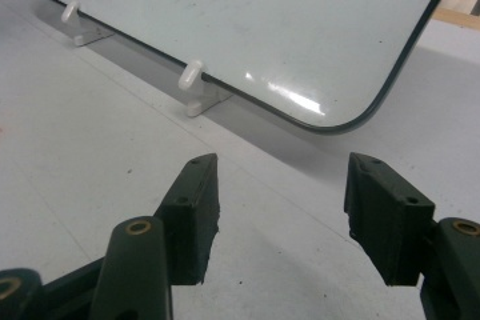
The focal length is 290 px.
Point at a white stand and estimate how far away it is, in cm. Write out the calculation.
Position in the image: (211, 95)
Opposite edges: (181, 74), (211, 105)
Span in the image = sqrt((211 - 181)**2 + (105 - 74)**2) = 43 px
Physical span ~ 3.2 cm
Depth = focal length * physical span / span in the image = 290 * 3.2 / 43 = 21.6 cm
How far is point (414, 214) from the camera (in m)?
0.069
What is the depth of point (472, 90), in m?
0.235
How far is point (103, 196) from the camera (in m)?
0.169
